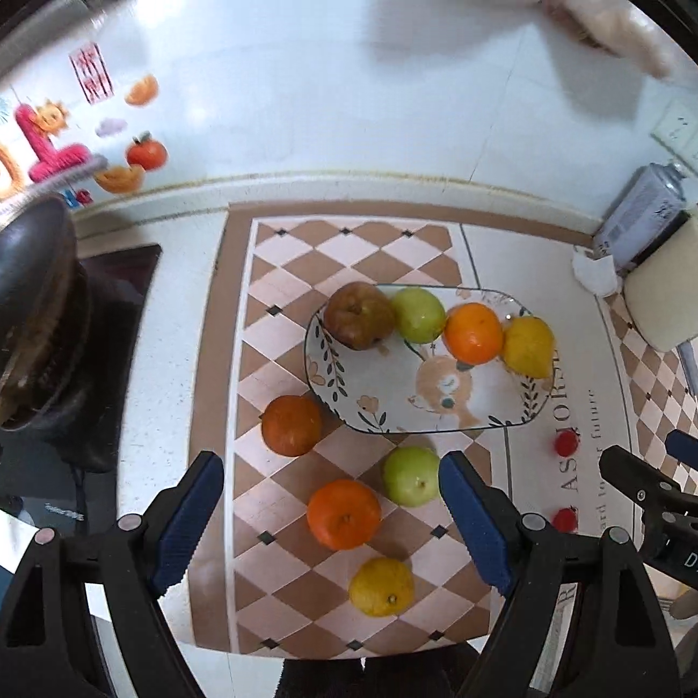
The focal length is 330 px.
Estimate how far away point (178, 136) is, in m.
0.308
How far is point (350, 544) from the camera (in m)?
0.245
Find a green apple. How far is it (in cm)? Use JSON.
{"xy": [412, 466], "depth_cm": 25.3}
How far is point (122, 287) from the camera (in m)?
0.375
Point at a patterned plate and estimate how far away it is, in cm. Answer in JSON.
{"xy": [423, 391], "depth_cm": 32.5}
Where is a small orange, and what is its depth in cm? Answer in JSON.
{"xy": [471, 333], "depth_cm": 29.8}
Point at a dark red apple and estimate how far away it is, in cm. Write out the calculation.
Location: (358, 313)
Edge pixels: (335, 292), (382, 339)
Apparent span = √((382 - 335)² + (339 - 292)²) = 66 px
True span ≈ 6.2 cm
Distance = focal length × true span / apparent span = 330 × 6.2 / 66 = 31.0 cm
